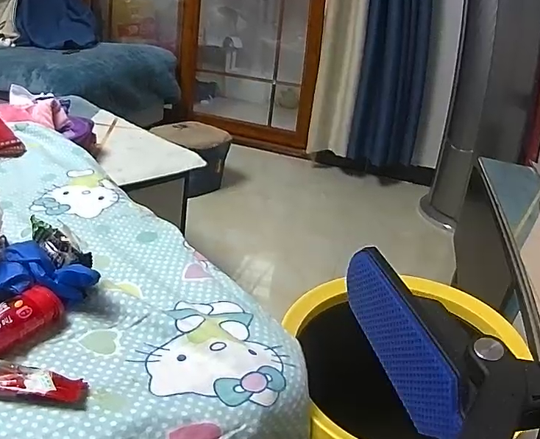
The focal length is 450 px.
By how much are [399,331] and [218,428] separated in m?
0.194

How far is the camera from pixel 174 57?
2400mm

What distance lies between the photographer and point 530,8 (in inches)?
57.63

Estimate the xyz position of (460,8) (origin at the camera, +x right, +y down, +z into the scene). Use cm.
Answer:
(95.7, -91.9, 185.0)

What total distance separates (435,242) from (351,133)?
26.92 inches

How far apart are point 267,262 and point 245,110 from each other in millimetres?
1410

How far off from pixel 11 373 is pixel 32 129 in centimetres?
50.2

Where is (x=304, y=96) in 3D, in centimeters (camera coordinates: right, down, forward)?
(19.6, -65.5, 238.6)

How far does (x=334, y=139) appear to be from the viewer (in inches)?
86.50

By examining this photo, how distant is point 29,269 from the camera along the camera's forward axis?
0.292m

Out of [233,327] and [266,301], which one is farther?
[266,301]

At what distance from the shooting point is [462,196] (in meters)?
1.783

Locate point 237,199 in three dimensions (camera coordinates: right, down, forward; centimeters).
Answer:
(-13.2, -8.4, 185.9)

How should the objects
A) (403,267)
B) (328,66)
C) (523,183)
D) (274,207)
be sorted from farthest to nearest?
(328,66), (274,207), (403,267), (523,183)

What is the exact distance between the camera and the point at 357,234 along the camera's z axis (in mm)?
1714

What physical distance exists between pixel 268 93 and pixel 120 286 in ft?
7.601

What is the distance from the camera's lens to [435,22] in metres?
1.913

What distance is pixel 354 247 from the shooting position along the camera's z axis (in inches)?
63.90

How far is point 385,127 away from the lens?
80.25 inches

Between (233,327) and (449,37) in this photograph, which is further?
(449,37)

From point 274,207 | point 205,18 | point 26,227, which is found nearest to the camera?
point 26,227

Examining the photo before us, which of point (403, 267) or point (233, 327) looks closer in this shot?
point (233, 327)

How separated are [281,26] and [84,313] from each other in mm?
2341
